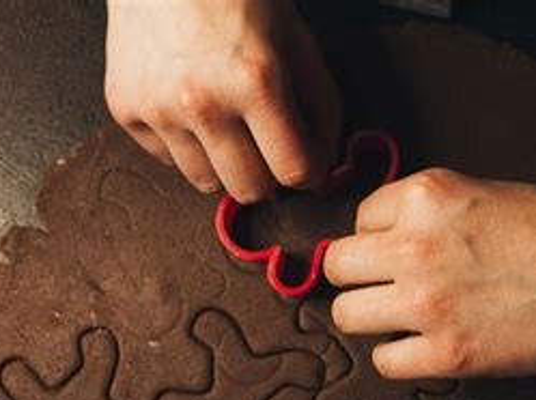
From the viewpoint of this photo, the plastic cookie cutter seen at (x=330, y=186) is 59 cm away.
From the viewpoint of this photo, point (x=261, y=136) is 55 cm away.
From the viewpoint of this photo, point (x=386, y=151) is 60 cm away.
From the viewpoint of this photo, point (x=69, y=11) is 63 cm away.
